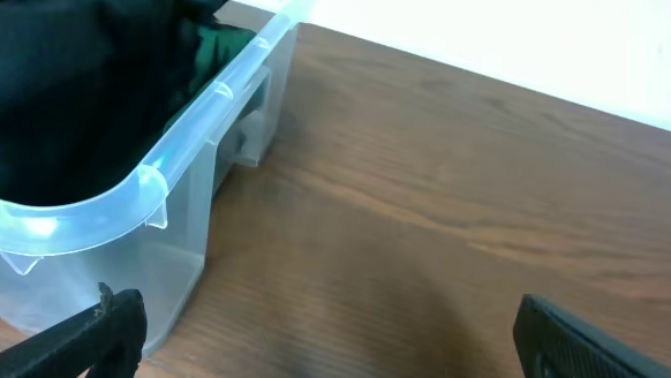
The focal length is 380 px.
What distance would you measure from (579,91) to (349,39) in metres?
0.339

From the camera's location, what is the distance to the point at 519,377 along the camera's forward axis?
0.229 meters

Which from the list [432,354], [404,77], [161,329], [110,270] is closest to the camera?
[110,270]

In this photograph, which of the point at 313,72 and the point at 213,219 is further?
the point at 313,72

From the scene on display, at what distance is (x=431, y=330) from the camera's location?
0.791 ft

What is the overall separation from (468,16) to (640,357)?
0.538 metres

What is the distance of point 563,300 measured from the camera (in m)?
0.279

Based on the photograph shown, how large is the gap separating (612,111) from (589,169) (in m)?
0.196

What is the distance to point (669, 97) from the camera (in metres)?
0.512

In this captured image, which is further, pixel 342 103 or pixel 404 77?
pixel 404 77

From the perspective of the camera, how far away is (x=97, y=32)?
14.5 centimetres

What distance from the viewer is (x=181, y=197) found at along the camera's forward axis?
17.9 cm

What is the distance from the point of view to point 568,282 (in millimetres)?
292

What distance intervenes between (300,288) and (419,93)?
317 millimetres

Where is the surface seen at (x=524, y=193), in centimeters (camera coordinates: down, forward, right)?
(0.4, 36.2, 18.2)

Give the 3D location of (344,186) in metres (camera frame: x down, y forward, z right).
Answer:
(-0.002, 0.322, 0.007)

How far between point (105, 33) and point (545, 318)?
18.0 centimetres

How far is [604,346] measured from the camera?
69mm

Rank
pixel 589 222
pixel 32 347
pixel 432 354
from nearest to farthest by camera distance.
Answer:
1. pixel 32 347
2. pixel 432 354
3. pixel 589 222

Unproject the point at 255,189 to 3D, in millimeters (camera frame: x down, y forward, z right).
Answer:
(0, 299, -64)

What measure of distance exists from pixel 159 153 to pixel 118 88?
0.068 metres

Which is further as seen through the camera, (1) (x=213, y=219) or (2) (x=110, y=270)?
(1) (x=213, y=219)

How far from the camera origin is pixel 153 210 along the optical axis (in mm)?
111
